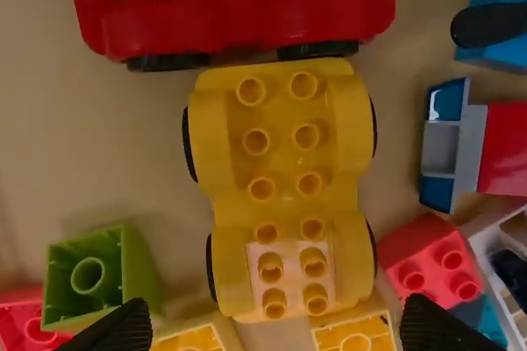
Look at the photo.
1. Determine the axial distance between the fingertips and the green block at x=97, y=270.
4 centimetres
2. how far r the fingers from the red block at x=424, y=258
7 centimetres
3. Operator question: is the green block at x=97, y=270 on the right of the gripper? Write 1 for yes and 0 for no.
0
